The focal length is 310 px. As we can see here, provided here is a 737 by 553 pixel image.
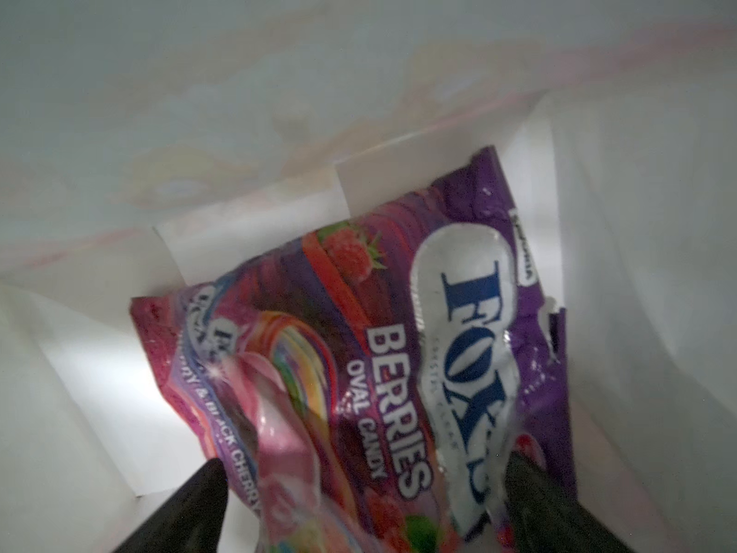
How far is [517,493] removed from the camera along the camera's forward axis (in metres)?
0.08

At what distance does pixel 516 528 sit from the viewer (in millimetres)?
84

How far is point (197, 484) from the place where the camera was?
0.08 meters

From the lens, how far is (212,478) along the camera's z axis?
0.08m

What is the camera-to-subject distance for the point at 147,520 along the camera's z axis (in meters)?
0.07

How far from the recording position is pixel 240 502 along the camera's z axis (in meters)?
0.10
